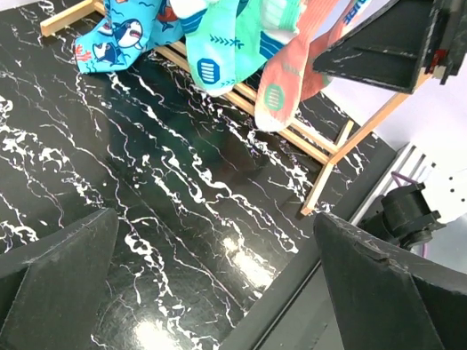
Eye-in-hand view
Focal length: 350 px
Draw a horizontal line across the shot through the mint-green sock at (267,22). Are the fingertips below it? yes
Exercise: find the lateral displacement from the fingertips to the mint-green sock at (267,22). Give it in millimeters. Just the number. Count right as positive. +69
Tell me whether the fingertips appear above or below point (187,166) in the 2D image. below
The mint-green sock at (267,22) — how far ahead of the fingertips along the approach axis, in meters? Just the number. 0.424
